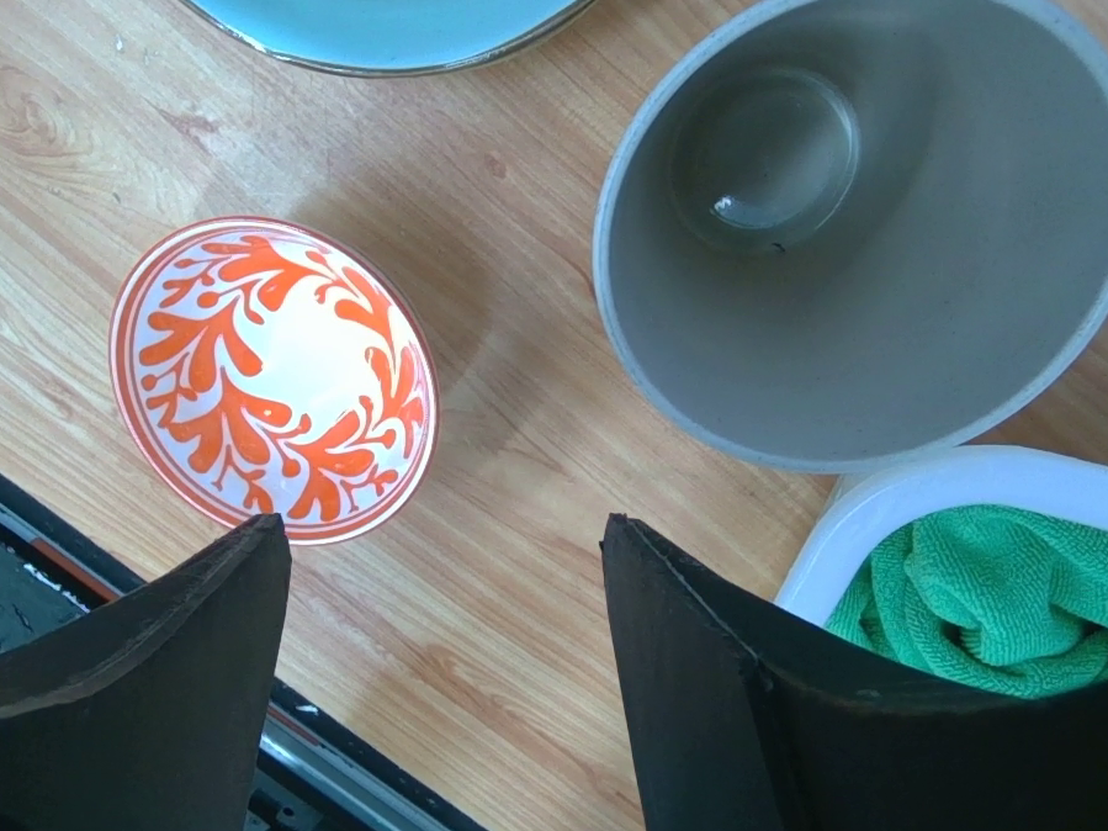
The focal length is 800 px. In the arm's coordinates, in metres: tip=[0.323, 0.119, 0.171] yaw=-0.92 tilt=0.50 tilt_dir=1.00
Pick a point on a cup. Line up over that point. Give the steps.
Cup: at (871, 222)
Where the gripper would land: (528, 319)
Offset right in the picture ≈ 0.102 m
Offset up in the picture ≈ 0.041 m
Picture right, in the arm's axes = (cos(yaw), sin(yaw)) = (cos(-0.92), sin(-0.92)) = (0.606, -0.796)
Picture up, in the arm's axes = (-sin(yaw), cos(yaw)) = (0.796, 0.606)
Move = offset right × picture right + offset up × picture up = 0.102 × (0.606, -0.796) + 0.041 × (0.796, 0.606) = (0.094, -0.056) m
Goal = tip + move = (0.323, 0.119) + (0.094, -0.056) = (0.417, 0.063) m
Length of the move = √(0.094² + (-0.056)²) = 0.109 m
Lined up to begin with (within 0.02 m)? 0.109 ≥ 0.02, so no
